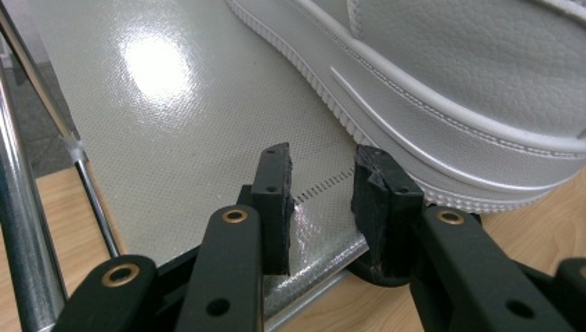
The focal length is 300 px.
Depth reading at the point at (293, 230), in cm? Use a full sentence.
The distance between the lens and the point at (293, 230) is 9.6 cm.
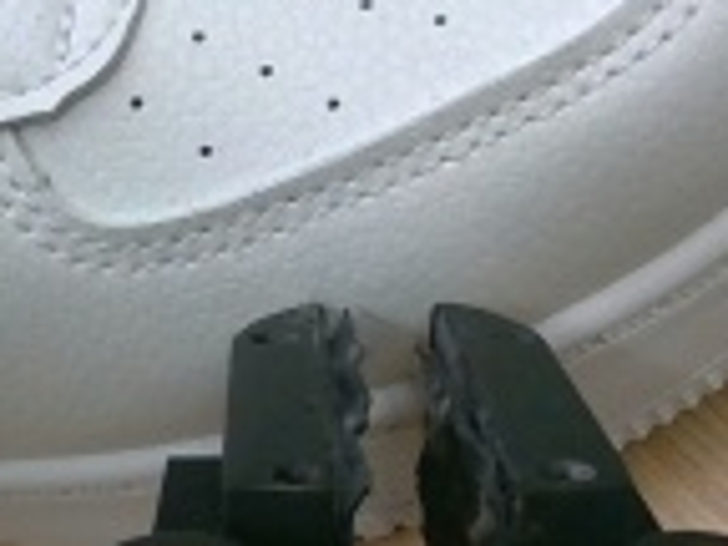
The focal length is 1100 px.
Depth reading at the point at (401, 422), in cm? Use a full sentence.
The distance between the lens and the point at (401, 422) is 10.8 cm.
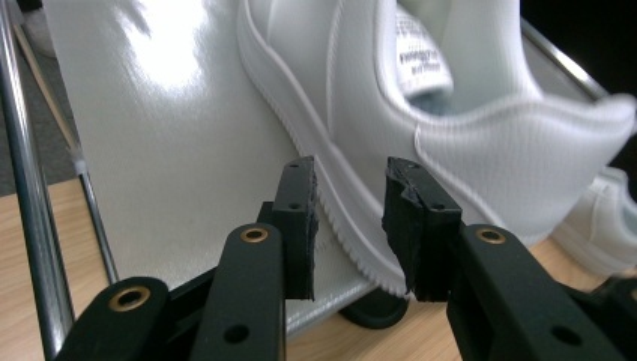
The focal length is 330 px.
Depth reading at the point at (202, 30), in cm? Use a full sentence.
The distance between the lens and the point at (202, 30) is 22.8 cm.
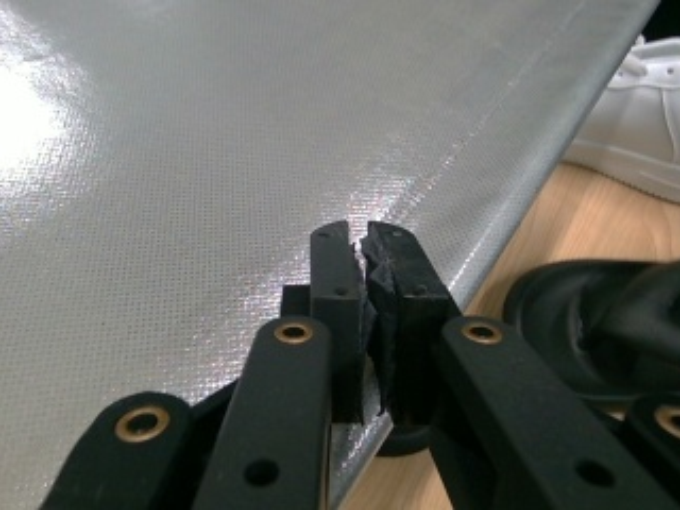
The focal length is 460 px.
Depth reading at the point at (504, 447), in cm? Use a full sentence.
The distance between the lens and the point at (504, 447) is 5.4 cm.
